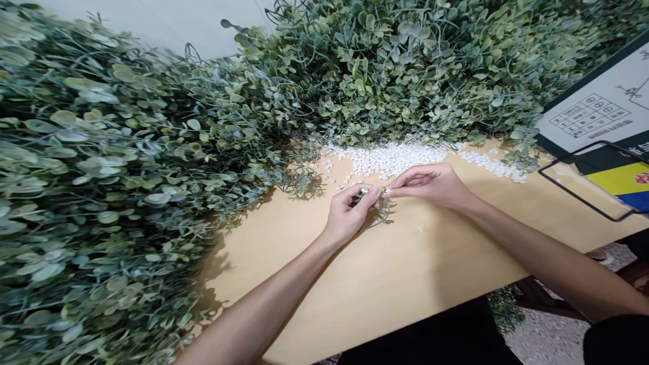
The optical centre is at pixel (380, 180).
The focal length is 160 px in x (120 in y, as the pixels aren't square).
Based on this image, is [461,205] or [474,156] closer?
[461,205]

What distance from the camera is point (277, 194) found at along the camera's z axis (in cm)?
31.9

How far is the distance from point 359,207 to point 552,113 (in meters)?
0.390

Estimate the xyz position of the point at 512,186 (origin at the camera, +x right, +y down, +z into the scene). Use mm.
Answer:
(249, 15, 310)

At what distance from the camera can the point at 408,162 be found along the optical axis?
0.332m

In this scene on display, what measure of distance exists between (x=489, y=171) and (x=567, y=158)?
0.468 ft

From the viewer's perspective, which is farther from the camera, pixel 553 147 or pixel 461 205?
pixel 553 147

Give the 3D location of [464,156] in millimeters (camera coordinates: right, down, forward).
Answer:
(174, -67, 339)

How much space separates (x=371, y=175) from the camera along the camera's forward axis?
0.328 metres

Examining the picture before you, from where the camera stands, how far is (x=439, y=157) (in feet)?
1.110

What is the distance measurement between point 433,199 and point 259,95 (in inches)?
13.93

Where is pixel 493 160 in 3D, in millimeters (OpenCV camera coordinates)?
(230, -54, 332)

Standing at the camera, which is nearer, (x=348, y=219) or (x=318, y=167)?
(x=348, y=219)

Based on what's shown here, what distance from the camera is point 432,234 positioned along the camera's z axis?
26.8 centimetres

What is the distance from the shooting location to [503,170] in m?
0.319

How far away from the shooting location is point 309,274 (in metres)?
0.217

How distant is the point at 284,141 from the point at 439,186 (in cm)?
36.0

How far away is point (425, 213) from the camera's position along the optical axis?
0.929 feet

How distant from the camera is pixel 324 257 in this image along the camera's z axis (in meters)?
0.225

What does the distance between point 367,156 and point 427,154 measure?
0.413ft

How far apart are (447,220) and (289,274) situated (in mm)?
248
